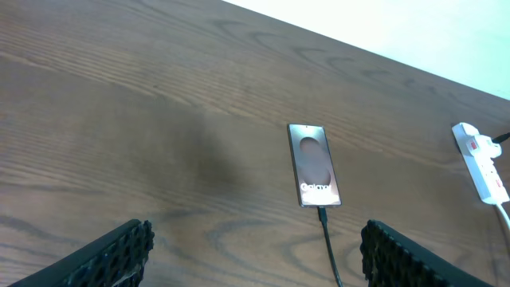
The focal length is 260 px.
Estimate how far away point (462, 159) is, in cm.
62.0
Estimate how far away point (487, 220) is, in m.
0.54
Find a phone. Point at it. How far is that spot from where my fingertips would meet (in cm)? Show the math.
Where the fingertips would meet: at (254, 235), depth ≈ 9.5 cm
Phone: at (312, 163), depth ≈ 47.5 cm
Forward = object depth - fingertip depth = 47.5 - 9.5 = 38.0 cm
Right of the fingertips ≈ 10.2 cm
Down from the fingertips ≈ 0.3 cm
Distance = √(forward² + right² + down²) = √(38.0² + 10.2² + 0.3²) = 39.3 cm
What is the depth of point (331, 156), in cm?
49.9
